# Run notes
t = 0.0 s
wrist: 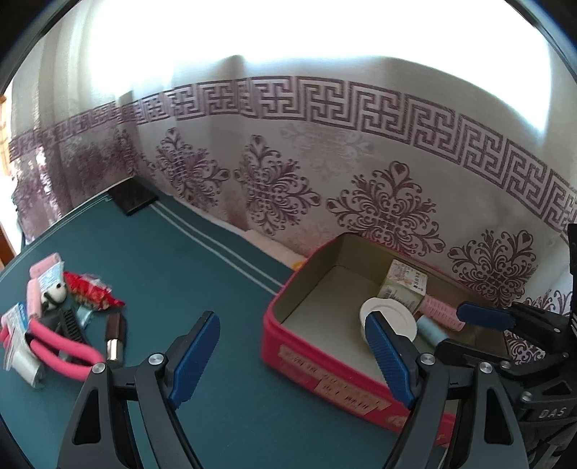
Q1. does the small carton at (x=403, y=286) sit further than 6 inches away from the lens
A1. yes

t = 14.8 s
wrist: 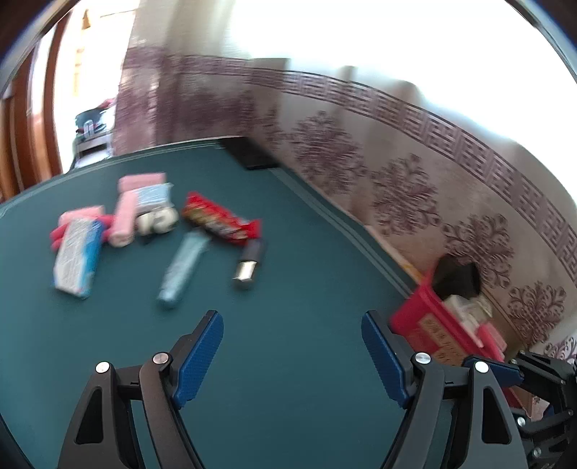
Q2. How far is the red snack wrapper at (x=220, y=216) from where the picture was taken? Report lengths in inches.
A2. 9.9 inches

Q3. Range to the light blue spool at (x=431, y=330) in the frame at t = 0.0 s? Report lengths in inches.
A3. 8.1 inches

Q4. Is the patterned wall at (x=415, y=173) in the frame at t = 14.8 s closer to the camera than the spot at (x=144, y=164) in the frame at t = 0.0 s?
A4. yes

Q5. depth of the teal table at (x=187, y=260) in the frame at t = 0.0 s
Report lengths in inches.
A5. 10.8 inches

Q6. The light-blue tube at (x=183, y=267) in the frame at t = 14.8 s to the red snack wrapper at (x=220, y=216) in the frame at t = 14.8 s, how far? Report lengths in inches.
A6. 3.0 inches

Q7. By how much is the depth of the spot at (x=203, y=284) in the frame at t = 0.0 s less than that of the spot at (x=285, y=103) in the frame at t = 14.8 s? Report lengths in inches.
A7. 4.4 inches

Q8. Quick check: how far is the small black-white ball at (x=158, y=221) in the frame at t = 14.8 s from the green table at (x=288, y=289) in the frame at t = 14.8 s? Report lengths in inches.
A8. 6.7 inches

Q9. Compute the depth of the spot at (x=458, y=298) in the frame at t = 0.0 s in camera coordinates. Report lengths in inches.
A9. 8.8 inches

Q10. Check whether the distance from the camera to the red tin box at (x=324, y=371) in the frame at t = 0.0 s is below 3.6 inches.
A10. no

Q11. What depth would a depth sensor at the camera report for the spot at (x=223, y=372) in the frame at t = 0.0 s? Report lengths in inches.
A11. 7.0 inches

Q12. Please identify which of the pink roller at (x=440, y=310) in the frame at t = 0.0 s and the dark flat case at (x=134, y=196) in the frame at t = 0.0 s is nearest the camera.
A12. the pink roller

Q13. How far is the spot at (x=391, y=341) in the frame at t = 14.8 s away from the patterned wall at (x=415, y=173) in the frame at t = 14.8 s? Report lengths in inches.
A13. 10.9 inches

